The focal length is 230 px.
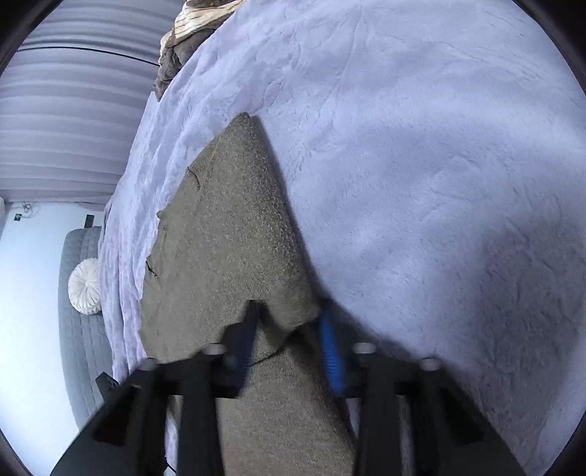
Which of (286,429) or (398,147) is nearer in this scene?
(398,147)

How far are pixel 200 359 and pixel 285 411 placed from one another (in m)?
0.072

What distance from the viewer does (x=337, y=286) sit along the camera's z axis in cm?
10.6

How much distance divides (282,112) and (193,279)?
0.156 m

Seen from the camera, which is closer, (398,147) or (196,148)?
(398,147)

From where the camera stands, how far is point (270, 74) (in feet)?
0.446

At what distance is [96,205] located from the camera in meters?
1.490

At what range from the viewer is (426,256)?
0.076 metres

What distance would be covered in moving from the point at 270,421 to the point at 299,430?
0.079 feet

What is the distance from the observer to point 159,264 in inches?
11.12

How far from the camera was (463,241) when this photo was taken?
0.065 m

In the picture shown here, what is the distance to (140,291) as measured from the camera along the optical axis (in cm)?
40.4

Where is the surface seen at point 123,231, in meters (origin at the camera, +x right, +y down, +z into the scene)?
(-0.677, -0.076, 0.746)

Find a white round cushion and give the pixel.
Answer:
(86,286)

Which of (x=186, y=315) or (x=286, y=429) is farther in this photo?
(x=186, y=315)

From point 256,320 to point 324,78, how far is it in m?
0.143

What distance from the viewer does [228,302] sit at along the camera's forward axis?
148 mm

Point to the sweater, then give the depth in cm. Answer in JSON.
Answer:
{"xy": [227, 234], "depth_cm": 15.1}

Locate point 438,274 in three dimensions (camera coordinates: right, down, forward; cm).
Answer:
(5.7, 0.9, 7.2)

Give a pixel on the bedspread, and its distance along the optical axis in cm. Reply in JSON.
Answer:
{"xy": [421, 165], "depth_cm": 7.7}
